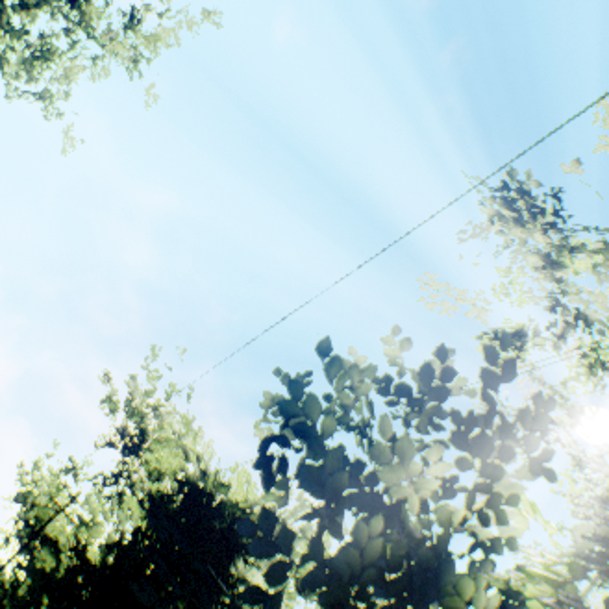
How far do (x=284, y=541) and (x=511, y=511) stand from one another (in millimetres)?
970

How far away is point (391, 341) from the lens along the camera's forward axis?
2.61 metres

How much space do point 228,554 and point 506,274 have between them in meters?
6.52

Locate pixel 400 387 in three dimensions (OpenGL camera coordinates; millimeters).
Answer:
(367, -320, -2531)

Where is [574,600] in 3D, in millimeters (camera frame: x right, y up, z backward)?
(528, -584, -1355)

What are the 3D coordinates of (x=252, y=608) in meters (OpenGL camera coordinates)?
(-0.74, -3.84, -8.05)

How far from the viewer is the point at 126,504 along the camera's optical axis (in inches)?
339

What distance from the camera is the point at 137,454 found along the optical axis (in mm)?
36822

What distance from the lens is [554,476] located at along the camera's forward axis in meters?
1.53

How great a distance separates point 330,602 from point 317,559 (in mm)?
88

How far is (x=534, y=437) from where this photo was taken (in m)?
1.49

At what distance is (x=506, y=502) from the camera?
4.78 ft

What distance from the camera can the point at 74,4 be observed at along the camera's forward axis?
50.7 feet

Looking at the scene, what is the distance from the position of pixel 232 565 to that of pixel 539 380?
6009mm

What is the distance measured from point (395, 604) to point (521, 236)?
319 inches

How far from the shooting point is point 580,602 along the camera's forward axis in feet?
4.44

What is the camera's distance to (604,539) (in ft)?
5.49
